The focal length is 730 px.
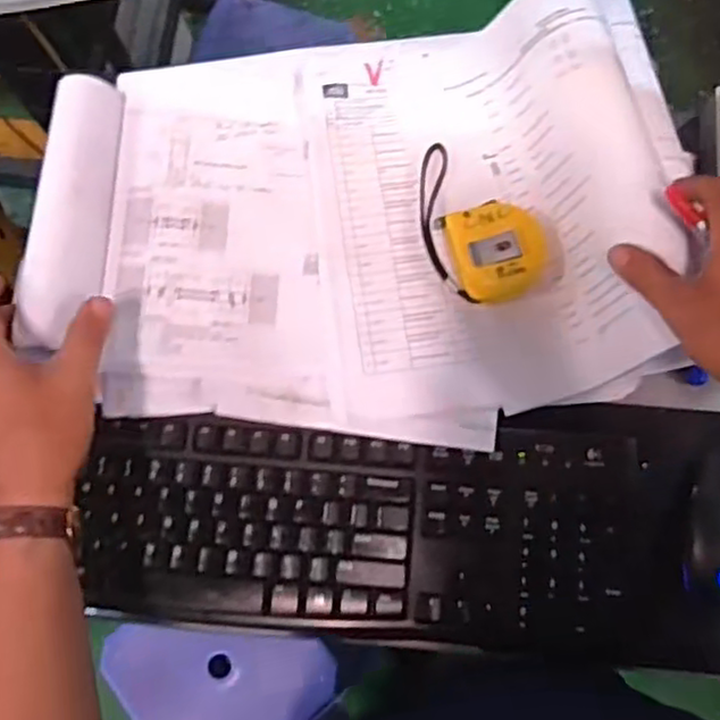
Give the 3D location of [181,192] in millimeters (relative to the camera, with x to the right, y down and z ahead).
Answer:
(-136, -127, 554)

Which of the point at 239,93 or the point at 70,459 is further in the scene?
the point at 239,93

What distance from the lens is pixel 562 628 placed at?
48.6 centimetres

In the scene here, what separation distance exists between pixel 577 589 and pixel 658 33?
195.5cm

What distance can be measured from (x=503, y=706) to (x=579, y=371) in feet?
0.970

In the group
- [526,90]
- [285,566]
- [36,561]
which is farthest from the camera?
[526,90]

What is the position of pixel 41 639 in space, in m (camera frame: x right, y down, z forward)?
(-0.174, 0.153, 0.400)

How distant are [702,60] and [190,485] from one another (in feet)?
6.662

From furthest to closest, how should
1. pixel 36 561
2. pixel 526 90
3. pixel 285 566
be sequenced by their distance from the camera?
pixel 526 90 → pixel 285 566 → pixel 36 561

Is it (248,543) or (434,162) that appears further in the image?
(434,162)

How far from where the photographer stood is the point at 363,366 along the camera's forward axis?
0.519 meters

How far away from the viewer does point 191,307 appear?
1.738ft

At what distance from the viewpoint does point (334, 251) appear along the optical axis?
0.546 m

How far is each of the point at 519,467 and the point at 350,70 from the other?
340 mm

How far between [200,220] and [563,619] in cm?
38.2

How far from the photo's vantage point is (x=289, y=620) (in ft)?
1.631

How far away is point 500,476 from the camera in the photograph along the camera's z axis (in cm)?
50.4

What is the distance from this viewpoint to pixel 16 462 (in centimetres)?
41.3

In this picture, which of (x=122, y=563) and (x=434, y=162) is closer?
(x=122, y=563)

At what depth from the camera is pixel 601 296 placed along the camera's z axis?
19.92 inches

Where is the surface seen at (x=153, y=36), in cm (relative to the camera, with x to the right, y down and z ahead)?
(-45.6, -71.5, 161.2)

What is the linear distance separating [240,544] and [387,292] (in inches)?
8.15

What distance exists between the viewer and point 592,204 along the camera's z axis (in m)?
0.505
